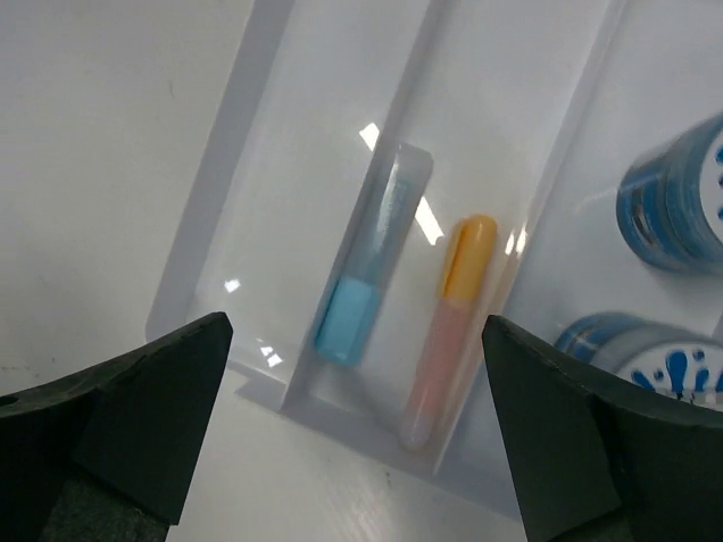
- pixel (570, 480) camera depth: 8.3 cm
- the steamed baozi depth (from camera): no steamed baozi in this image
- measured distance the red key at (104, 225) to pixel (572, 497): can't see any red key
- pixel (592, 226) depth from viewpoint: 21.7 cm
